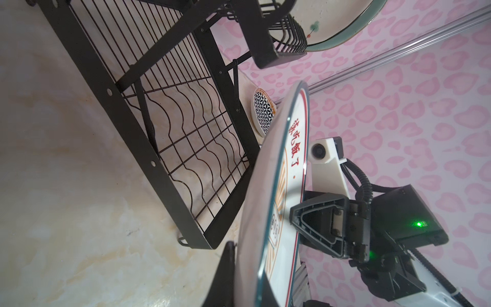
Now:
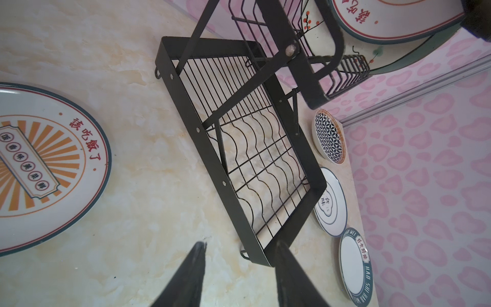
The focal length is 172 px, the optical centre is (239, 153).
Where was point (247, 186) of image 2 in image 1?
[184, 166]
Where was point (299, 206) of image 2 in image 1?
[239, 183]
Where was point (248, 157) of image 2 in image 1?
[185, 133]
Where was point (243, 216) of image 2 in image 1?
[180, 200]
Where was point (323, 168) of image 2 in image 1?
[261, 145]
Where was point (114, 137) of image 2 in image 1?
out of view
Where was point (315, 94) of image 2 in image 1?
[264, 47]
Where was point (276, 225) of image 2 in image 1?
[217, 204]
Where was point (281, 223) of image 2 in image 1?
[222, 202]
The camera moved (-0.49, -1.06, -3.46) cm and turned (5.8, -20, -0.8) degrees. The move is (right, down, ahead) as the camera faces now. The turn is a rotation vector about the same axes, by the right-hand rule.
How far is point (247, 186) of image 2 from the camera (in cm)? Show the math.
Same point in image 1: (184, 166)
Lens distortion: small
With the camera's turn undone = (184, 166) rotated by (-5.8, 20, 0.8) degrees = (245, 183)
Parallax in y = 183 − 186 = -3 px, too small to triangulate
Estimated depth ≈ 38.6 cm
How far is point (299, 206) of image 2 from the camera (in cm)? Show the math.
Same point in image 1: (239, 183)
Lens distortion: small
With the camera's turn undone = (239, 183) rotated by (-5.8, 20, 0.8) degrees = (302, 205)
Parallax in x = 302 − 299 = 3 px, too small to triangulate
Estimated depth ≈ 43.8 cm
